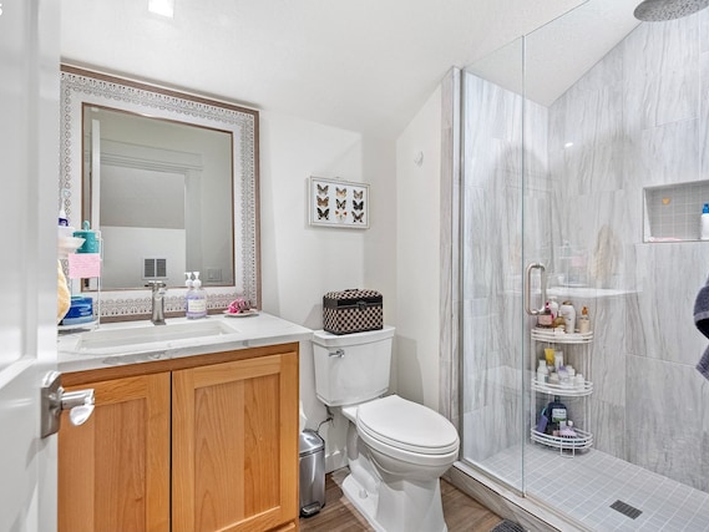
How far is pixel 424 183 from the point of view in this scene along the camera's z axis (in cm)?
210

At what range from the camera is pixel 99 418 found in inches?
38.7

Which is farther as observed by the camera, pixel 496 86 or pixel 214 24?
pixel 496 86

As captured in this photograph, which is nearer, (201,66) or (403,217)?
(201,66)

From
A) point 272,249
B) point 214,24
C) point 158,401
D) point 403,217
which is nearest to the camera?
point 158,401

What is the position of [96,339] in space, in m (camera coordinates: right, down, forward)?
(-0.96, 0.27, 1.30)

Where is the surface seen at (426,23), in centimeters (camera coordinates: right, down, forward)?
(33, -110, 164)

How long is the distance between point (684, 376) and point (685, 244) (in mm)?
637

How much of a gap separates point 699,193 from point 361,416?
1916mm

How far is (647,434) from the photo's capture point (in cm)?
189

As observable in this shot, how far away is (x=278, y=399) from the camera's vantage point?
1291 millimetres

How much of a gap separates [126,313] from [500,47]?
7.13 feet

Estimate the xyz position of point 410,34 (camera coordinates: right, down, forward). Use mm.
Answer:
(259, -1081, 1683)

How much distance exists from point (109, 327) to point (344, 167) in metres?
1.41

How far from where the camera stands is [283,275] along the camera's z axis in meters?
1.89

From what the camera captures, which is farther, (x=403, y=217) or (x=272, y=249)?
(x=403, y=217)

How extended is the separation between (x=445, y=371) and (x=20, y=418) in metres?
1.82

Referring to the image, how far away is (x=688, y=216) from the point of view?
1.80m

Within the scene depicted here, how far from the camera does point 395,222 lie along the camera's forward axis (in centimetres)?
231

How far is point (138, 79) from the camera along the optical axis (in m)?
1.54

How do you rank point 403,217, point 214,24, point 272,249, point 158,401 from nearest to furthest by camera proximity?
point 158,401 → point 214,24 → point 272,249 → point 403,217

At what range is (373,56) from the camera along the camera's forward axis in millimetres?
1759

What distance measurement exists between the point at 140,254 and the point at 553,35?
222 centimetres
